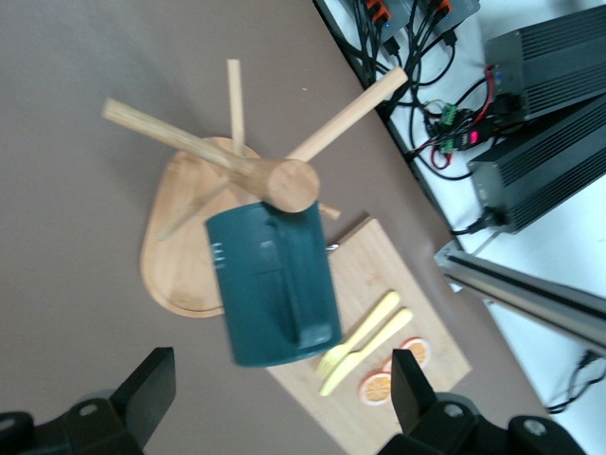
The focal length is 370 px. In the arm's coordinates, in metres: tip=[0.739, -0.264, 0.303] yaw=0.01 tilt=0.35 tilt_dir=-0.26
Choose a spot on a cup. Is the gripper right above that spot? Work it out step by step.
Cup: at (275, 289)
Where the gripper would land: (258, 325)
Offset right in the image ≈ 0.009 m
Offset up in the image ≈ 0.021 m
Image right, in the arm's axes = (cos(yaw), sin(yaw)) = (cos(0.01), sin(0.01)) = (1.000, 0.010)
Image up, in the arm's axes = (-sin(yaw), cos(yaw)) = (-0.010, 1.000)
Move = offset right * image right + offset up * image up = 0.009 * (1.000, 0.010) + 0.021 * (-0.010, 1.000) = (0.009, 0.021) m
Goal = tip + move = (0.739, -0.264) + (0.009, 0.021) = (0.748, -0.243) m
Distance to move = sqrt(0.009^2 + 0.021^2) = 0.023 m
Lined up (within 0.02 m)? 0.023 >= 0.02, so no
